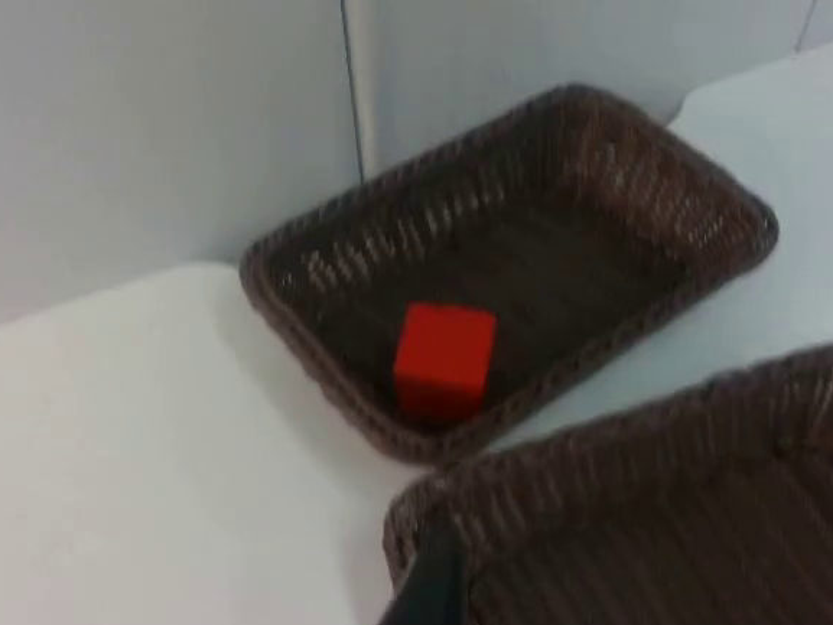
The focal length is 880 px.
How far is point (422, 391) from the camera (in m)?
0.483
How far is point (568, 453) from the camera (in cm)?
45.0
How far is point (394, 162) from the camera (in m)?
0.629
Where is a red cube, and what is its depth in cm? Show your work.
Position in the image: (443, 358)
Endpoints: (431, 421), (452, 305)
Apparent span = sqrt((452 - 431)^2 + (421 - 305)^2) = 118 px
Actual span: about 6.6 cm
Distance from the camera = focal length * actual span / apparent span = 880 * 6.6 / 118 = 49.2 cm
